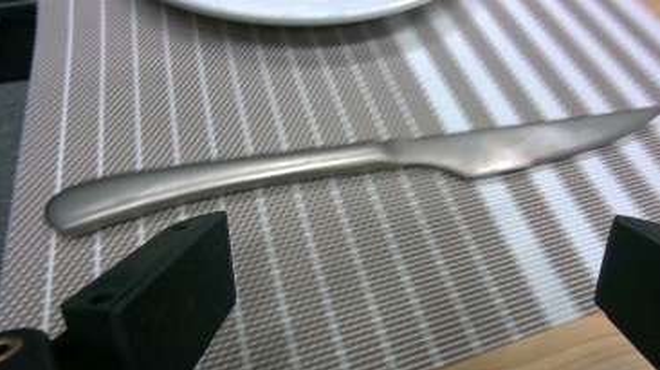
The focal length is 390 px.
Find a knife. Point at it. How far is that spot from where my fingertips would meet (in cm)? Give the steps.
Where the fingertips would meet: pixel (414, 239), depth ~ 11.2 cm
Knife: pixel (339, 163), depth ~ 13.7 cm
Forward = object depth - fingertip depth = 13.7 - 11.2 = 2.5 cm
Right of the fingertips ~ -2.4 cm
Down from the fingertips ~ -2.5 cm
Distance = sqrt(forward**2 + right**2 + down**2) = sqrt(2.5**2 + (-2.4)**2 + (-2.5)**2) = 4.3 cm
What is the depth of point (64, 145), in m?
0.137
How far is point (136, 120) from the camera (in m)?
0.146
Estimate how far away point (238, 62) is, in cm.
16.7
